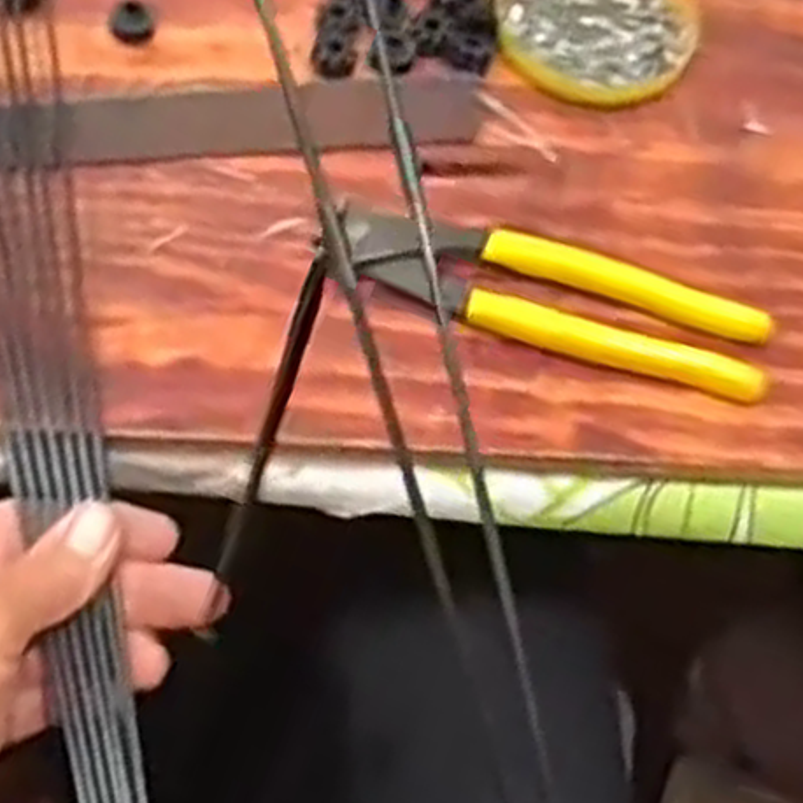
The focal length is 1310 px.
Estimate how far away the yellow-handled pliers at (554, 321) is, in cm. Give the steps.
Edges: (344, 229), (764, 343)
Actual size across the view: about 15.7 cm
Size in the image = sqrt((764 - 344)^2 + (343 - 229)^2) = 435 px
Distance from the camera = focal length * actual size / size in the image = 1310 * 15.7 / 435 = 47.3 cm
